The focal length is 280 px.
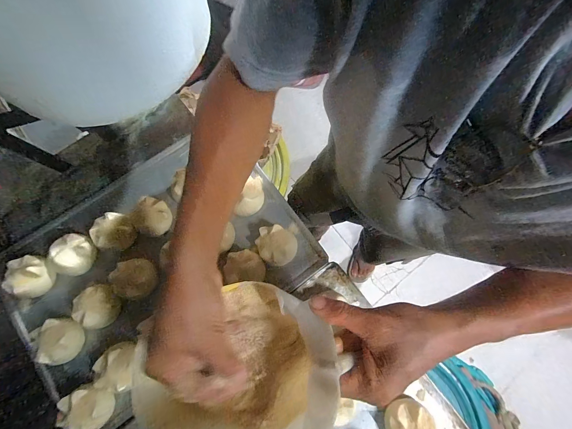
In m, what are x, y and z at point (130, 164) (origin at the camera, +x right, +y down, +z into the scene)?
(-0.278, -0.089, 0.499)

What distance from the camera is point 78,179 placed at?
0.493m

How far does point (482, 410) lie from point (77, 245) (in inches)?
37.86

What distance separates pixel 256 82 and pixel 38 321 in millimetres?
498

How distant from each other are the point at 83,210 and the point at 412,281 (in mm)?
1229

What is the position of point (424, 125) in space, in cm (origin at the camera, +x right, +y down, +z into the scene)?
(11.3, -7.3, 22.6)

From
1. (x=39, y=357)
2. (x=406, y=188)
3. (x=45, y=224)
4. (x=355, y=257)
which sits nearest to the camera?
(x=406, y=188)

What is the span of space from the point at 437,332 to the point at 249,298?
0.190 m

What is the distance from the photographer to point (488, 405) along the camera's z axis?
70.0cm

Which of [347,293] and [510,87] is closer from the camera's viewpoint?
[510,87]

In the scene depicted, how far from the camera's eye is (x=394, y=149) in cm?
27.2

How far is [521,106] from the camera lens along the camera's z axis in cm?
17.3

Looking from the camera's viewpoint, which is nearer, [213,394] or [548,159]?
[548,159]

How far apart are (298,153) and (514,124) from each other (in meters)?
1.191

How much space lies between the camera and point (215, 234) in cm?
27.1

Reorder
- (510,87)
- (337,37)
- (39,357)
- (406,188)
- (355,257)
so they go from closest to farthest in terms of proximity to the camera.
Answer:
(510,87), (337,37), (406,188), (39,357), (355,257)

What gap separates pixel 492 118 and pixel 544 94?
0.030m

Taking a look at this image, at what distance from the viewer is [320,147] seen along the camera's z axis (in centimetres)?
136.9

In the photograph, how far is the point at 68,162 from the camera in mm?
490

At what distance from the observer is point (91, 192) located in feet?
1.622

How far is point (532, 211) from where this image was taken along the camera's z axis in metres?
0.229

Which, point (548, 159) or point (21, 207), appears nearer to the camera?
point (548, 159)

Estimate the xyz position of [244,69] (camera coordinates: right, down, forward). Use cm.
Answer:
(-3.9, -13.9, 26.7)
